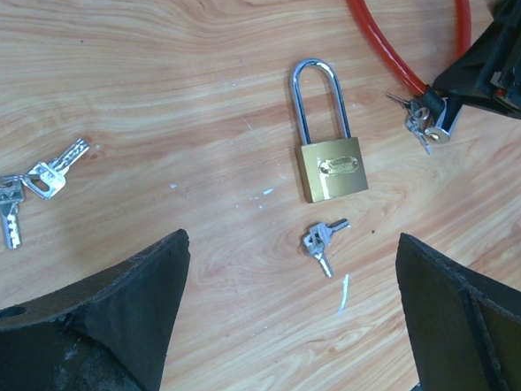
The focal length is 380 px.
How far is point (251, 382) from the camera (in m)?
0.27
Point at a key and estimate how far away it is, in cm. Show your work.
Pixel: (3, 188)
Endpoints: (1, 176), (9, 249)
Apparent size = √((9 − 1)² + (249 − 176)²) = 73 px
Real size ≈ 4.0 cm
Distance = focal length × real size ÷ apparent size = 380 × 4.0 ÷ 73 = 20.8 cm
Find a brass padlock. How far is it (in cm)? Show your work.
Pixel: (331, 163)
Endpoints: (308, 58), (337, 197)
Apparent size = √((337 − 308)² + (197 − 58)²) = 142 px
Real size ≈ 11.8 cm
Distance = focal length × real size ÷ apparent size = 380 × 11.8 ÷ 142 = 31.6 cm
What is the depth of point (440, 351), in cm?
10.4
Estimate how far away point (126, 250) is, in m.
0.24
